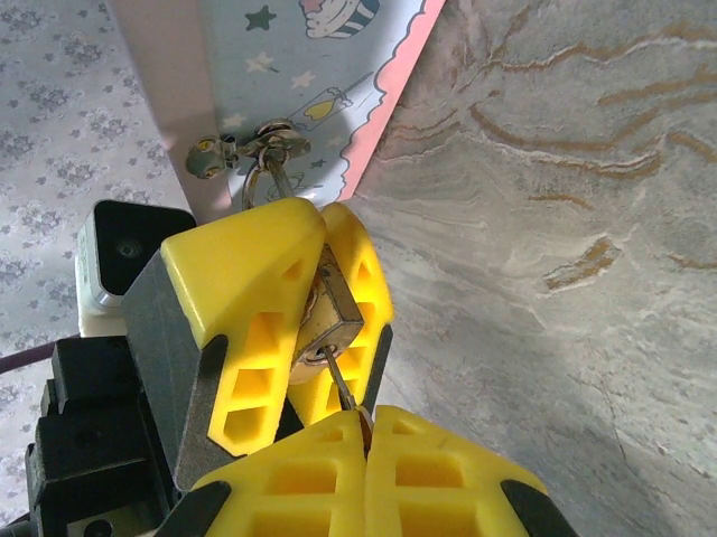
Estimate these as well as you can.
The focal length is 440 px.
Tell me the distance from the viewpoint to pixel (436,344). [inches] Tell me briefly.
7.2 inches or so.
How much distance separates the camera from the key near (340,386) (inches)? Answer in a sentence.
The camera is 4.2 inches from the key near (340,386).
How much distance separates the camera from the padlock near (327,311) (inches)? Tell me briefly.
Roughly 4.2 inches from the viewpoint.
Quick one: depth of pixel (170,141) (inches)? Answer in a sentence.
It's 4.4 inches away.
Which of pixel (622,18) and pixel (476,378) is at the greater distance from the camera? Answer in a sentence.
Pixel (476,378), it's more distant.
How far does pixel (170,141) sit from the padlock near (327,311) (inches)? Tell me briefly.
Looks like 2.3 inches.
